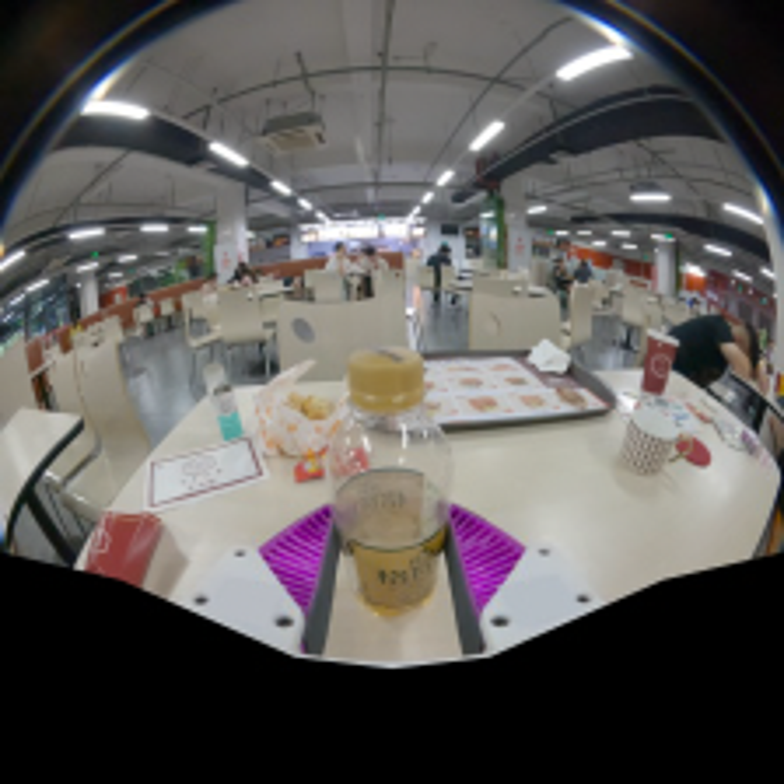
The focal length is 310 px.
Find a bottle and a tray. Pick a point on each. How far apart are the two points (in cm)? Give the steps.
Bottle: at (390, 467), depth ≈ 10.2 cm
Tray: at (575, 376), depth ≈ 53.2 cm
Difference in the image plane ≈ 36.7 cm
Depth difference = 53.2 - 10.2 = 43.0 cm
Straight-line distance = √(difference in the image plane² + depth difference²) = √(36.7² + 43.0²) = 56.5 cm
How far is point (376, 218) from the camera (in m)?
7.142
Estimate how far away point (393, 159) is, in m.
5.043
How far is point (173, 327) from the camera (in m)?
5.361
